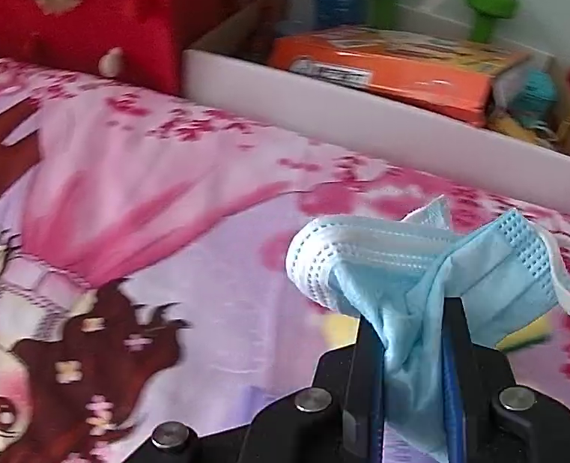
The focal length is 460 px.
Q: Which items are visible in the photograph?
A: The photograph shows a black gripper, a light blue face mask, a pink and purple cartoon-print fabric, a white ledge, an orange box, a red item and some green and blue objects.
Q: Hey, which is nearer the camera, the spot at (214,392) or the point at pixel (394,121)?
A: The spot at (214,392).
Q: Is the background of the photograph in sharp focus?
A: No, the background appears soft and somewhat blurred.
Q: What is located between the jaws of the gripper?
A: A crumpled light blue face mask is held between the black jaws of the gripper.
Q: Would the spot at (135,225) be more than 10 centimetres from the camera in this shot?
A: Yes.
